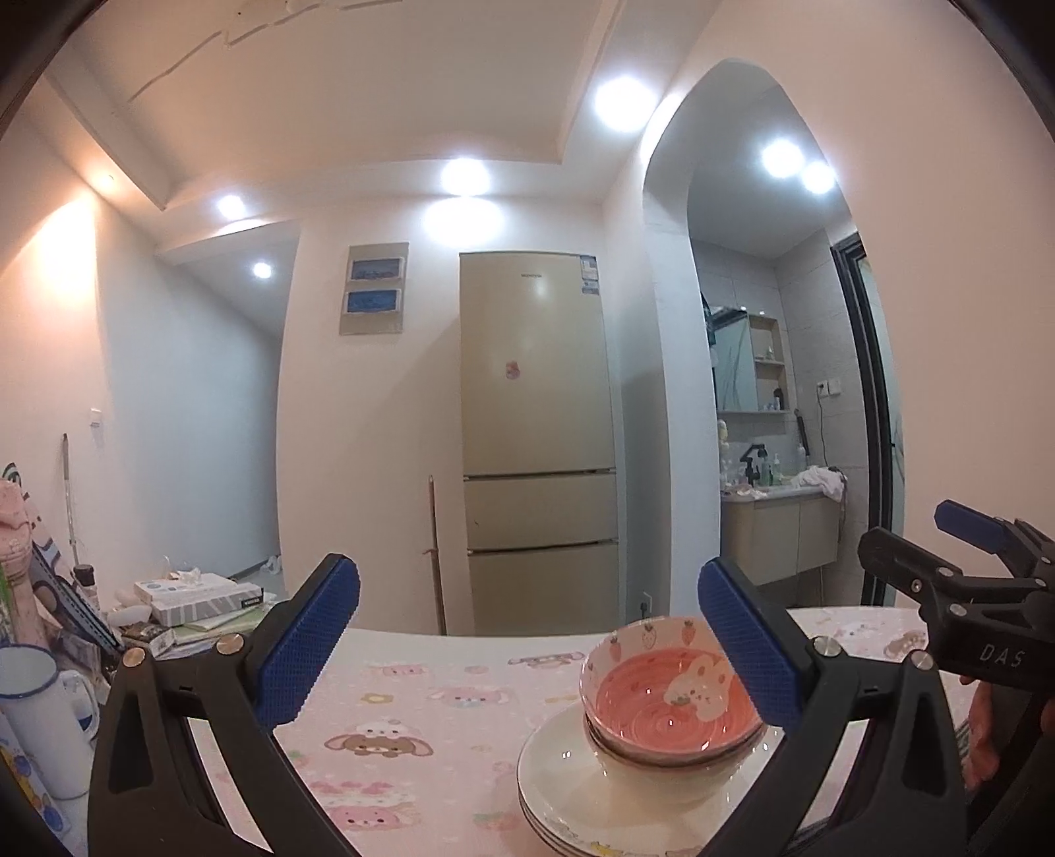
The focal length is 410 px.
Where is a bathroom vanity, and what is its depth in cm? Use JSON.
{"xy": [782, 531], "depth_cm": 151.8}
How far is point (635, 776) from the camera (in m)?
0.156
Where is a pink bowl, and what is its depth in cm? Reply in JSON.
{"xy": [664, 697], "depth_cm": 23.0}
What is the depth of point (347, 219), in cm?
180.9
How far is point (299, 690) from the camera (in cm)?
6.6
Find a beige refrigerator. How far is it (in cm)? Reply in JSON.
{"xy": [536, 397], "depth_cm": 134.8}
